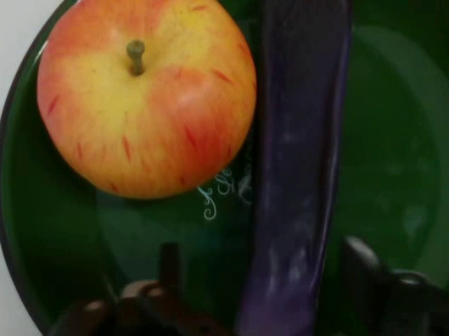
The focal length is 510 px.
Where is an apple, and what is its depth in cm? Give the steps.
Location: (148, 81)
Edges: (37, 99), (255, 99)
Size in pixels = 255 - 37 = 218 px
Actual size: about 8.1 cm
Distance from the camera = focal length * actual size / size in pixels = 510 * 8.1 / 218 = 18.9 cm
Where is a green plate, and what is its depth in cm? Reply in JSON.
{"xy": [76, 241], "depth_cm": 23.2}
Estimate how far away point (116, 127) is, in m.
0.175
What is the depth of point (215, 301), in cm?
22.5
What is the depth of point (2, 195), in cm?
21.8
